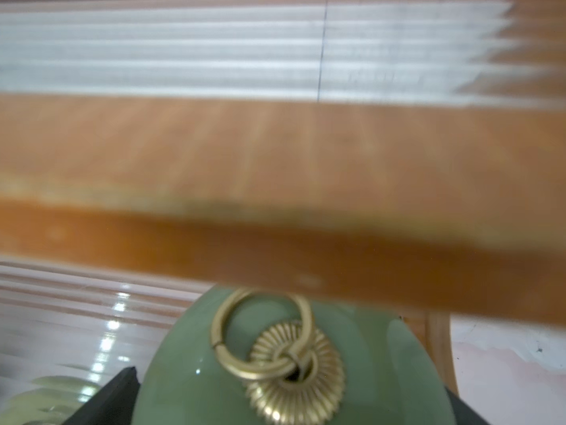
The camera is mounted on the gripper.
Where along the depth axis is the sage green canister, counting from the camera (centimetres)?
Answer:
5.9cm
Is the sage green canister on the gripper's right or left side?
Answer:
right
